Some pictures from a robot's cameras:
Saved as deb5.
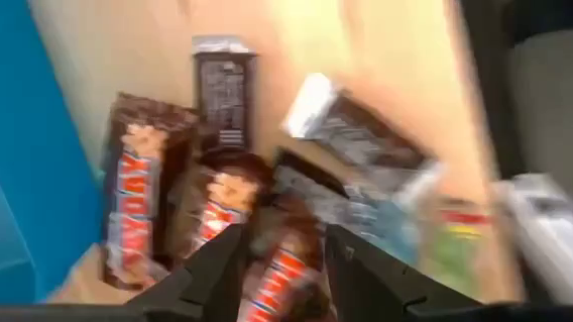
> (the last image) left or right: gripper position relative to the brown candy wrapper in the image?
right
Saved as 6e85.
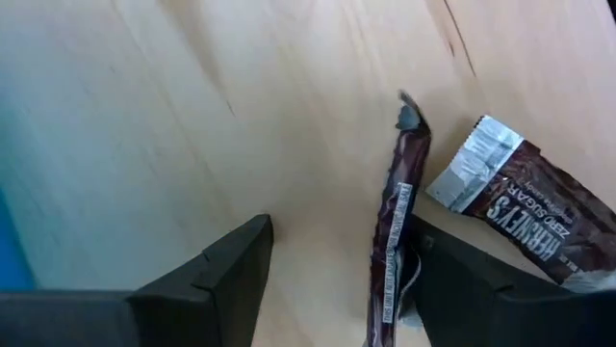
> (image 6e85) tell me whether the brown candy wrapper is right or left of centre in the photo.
right
